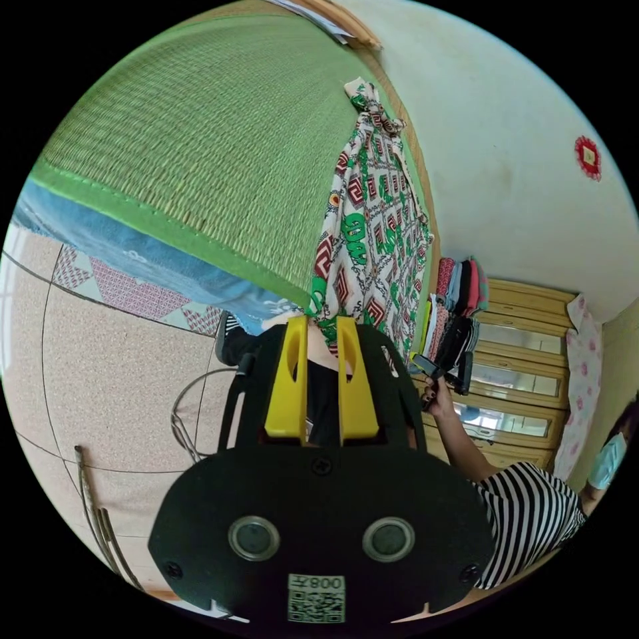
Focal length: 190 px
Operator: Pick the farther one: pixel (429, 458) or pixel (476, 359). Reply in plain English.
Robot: I'd go with pixel (476, 359).
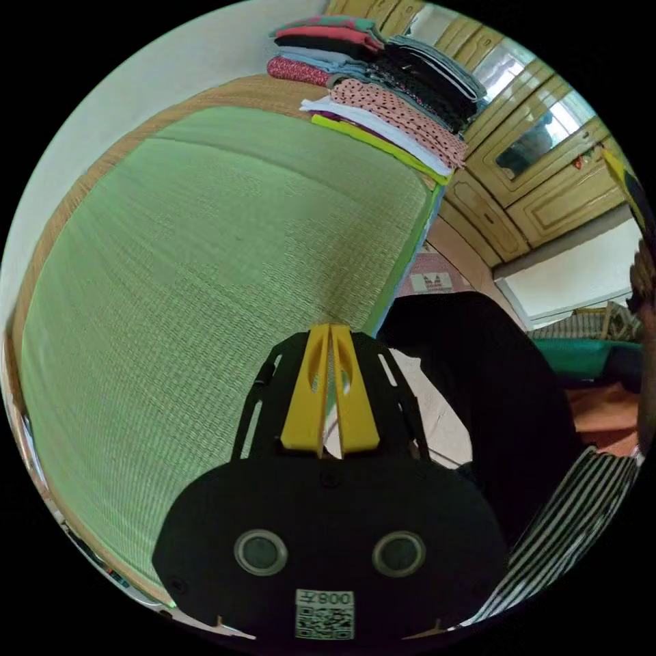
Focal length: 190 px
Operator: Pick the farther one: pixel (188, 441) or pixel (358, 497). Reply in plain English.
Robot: I'd go with pixel (188, 441).
